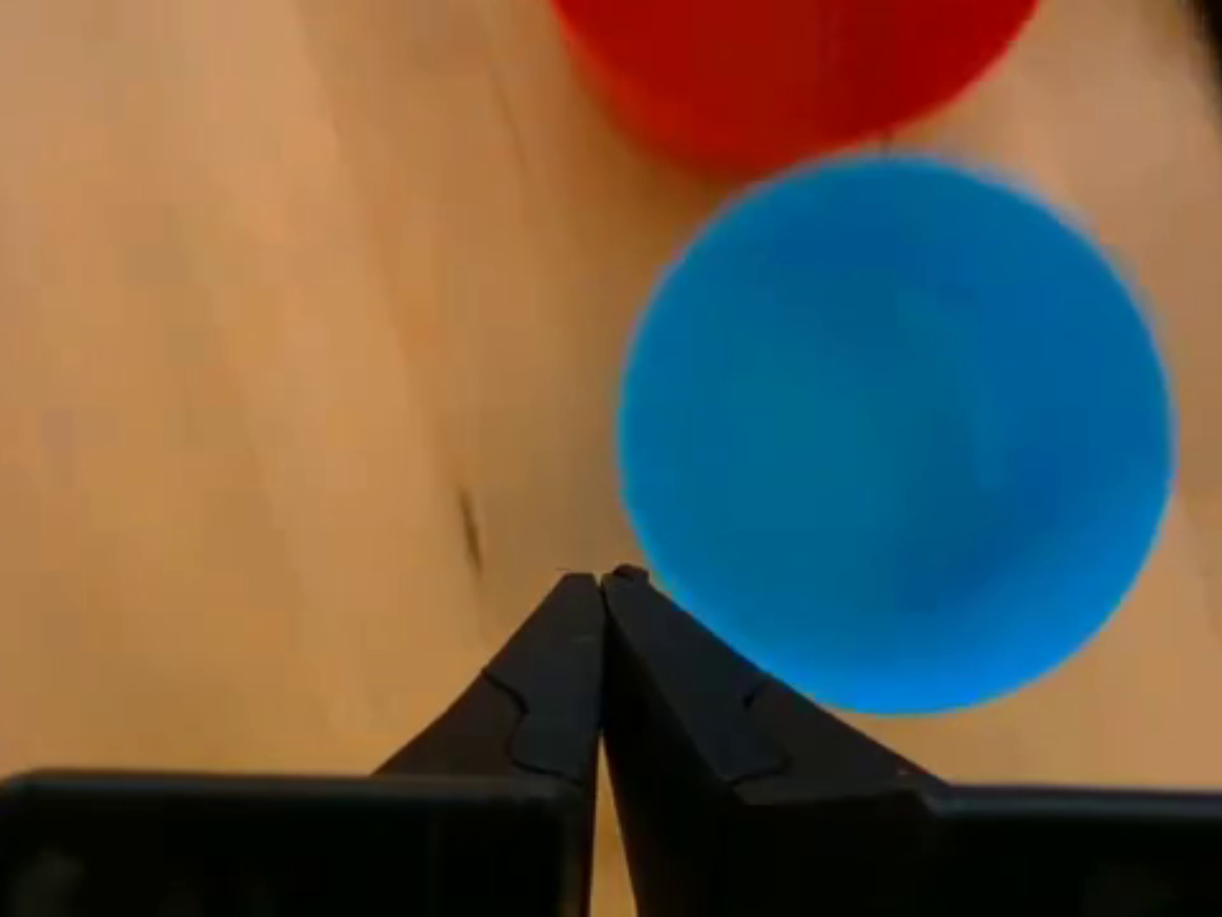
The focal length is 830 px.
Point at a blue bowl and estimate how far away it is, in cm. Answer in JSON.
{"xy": [899, 429], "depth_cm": 22.0}
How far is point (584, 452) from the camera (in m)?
0.231
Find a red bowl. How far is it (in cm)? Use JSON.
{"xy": [752, 85], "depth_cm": 23.3}
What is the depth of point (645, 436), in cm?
19.9
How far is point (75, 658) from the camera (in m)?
0.225
